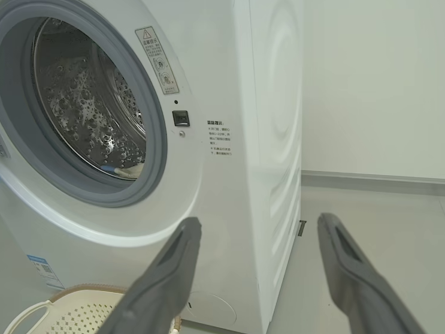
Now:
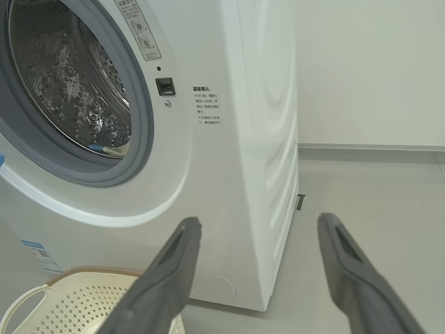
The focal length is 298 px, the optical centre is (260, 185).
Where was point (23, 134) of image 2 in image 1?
[39, 153]
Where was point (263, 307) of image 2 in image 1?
[262, 333]
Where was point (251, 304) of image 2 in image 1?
[250, 330]
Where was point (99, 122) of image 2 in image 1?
[111, 143]
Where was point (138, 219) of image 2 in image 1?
[143, 240]
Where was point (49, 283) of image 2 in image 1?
[51, 300]
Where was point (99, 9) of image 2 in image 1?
[124, 46]
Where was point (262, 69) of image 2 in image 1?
[271, 104]
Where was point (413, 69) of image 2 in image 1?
[413, 104]
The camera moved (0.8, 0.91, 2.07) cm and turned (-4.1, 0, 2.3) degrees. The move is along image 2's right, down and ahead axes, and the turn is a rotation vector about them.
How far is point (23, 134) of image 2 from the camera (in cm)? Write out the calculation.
Same point in image 1: (39, 153)
Lens distortion: too large to triangulate
Depth by eye ≈ 51.6 cm
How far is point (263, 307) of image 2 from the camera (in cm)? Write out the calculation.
Same point in image 1: (262, 333)
Lens distortion: small
Corrected for the turn = (262, 333) rotated by (4.1, 0, -2.3) degrees = (267, 307)
Shift in x = 267 − 263 = 4 px, too small to triangulate
Depth by eye ≈ 59.0 cm
